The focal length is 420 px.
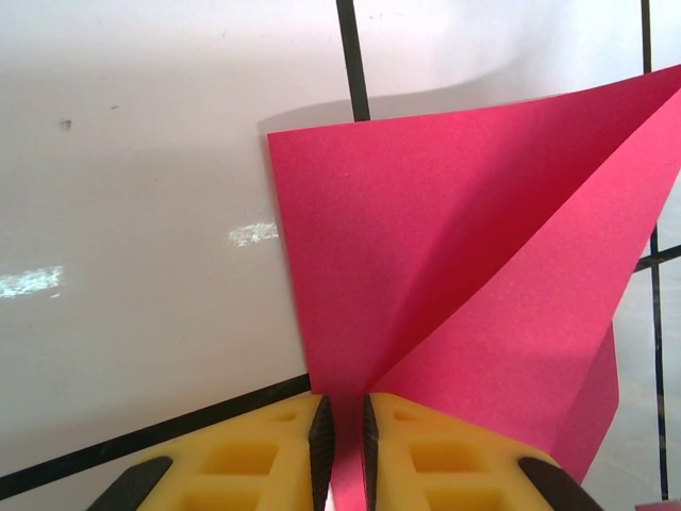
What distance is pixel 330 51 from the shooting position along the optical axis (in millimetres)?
86

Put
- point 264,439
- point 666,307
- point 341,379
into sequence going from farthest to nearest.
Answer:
point 666,307, point 341,379, point 264,439

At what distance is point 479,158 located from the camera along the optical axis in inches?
3.98

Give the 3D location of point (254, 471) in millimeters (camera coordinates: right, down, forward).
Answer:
(-14, 36, 71)

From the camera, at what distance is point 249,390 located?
86mm

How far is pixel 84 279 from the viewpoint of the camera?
72 mm

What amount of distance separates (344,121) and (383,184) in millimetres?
16

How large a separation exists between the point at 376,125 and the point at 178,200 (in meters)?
0.044

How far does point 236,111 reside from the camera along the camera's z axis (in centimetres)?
8.0

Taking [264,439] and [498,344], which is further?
[498,344]

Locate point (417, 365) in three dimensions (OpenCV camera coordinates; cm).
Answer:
(1.9, 2.6, 10.0)

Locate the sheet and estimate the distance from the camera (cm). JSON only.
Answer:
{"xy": [447, 245], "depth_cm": 10.0}

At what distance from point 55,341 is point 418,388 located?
0.247ft

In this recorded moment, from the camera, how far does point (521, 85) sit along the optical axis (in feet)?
0.351

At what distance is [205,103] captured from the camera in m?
0.077

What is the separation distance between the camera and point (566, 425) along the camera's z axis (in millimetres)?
124

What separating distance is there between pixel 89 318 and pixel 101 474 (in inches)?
1.13

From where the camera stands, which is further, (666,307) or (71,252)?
(666,307)
